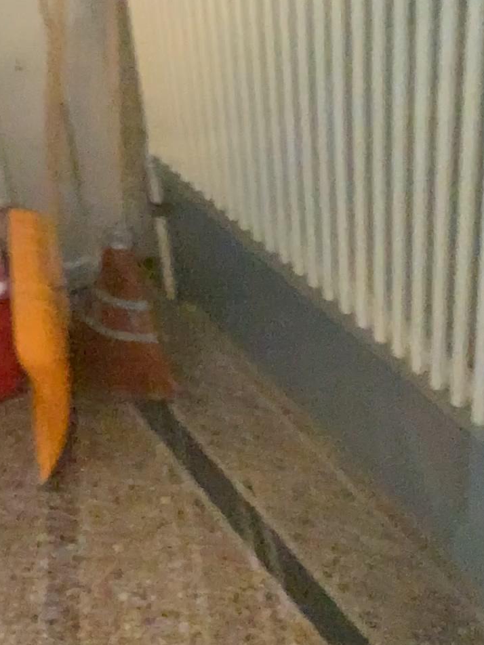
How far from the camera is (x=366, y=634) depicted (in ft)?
5.82

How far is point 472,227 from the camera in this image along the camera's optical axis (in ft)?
4.28

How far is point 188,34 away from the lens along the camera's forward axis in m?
1.89

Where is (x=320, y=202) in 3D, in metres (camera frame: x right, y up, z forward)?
(0.12, 0.19, 1.67)

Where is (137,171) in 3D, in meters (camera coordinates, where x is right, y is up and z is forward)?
(-0.24, 0.34, 2.47)

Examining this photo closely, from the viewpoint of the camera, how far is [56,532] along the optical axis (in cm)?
202

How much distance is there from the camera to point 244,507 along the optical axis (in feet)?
6.69

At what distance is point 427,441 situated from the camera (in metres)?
1.74

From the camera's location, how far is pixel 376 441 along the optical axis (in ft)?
6.46

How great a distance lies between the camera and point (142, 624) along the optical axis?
1833 millimetres

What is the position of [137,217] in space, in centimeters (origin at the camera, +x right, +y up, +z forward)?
(-24, 24, 251)

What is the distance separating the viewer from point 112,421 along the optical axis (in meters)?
2.27
